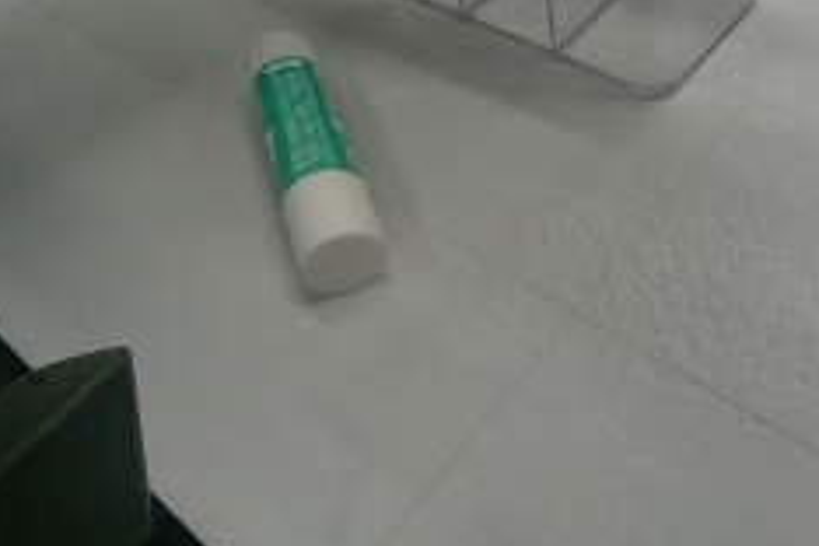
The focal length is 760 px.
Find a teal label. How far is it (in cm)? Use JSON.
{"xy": [306, 145], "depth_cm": 22.5}
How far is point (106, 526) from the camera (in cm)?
8.1
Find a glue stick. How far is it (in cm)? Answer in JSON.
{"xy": [334, 229], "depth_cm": 20.7}
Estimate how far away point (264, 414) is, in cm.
21.2
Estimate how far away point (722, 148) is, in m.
0.226
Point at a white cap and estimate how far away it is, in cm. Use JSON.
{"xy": [281, 43], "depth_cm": 25.3}
